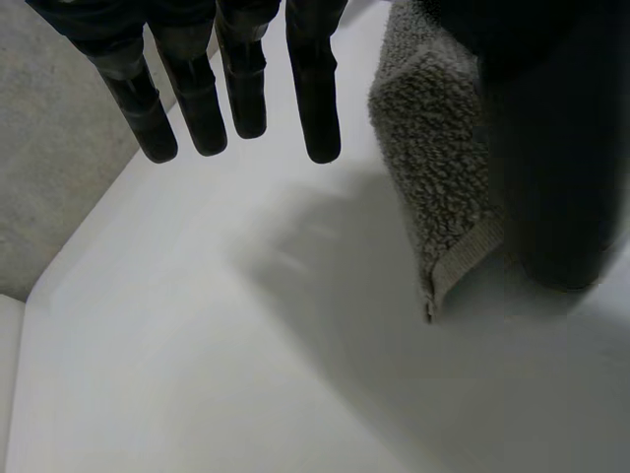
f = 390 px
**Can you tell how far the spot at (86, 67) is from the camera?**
Roughly 558 millimeters.

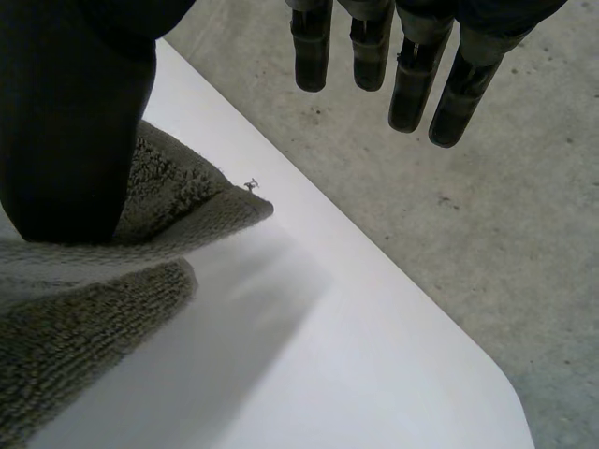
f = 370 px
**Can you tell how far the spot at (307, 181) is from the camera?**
Roughly 520 millimeters.

